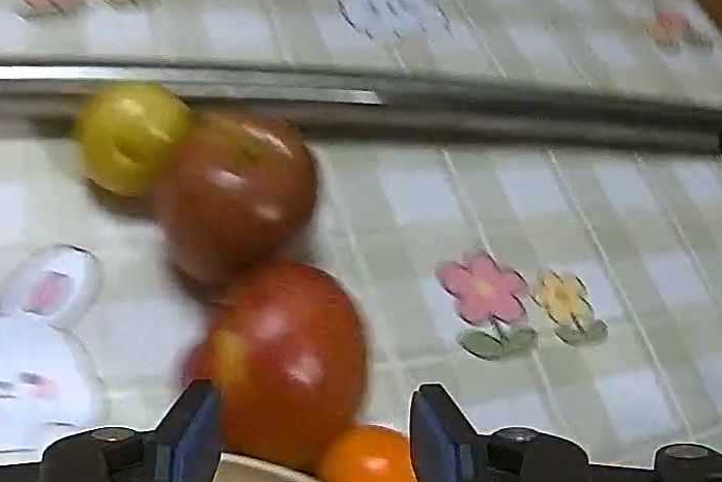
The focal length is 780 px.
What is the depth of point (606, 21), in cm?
53.3
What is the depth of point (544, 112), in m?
0.40
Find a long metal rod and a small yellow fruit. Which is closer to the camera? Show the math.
Long metal rod: at (430, 102), depth ≈ 37.8 cm
Small yellow fruit: at (131, 138), depth ≈ 29.8 cm
Comparison: 29.8 < 37.8
Closer: small yellow fruit
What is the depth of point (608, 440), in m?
0.30
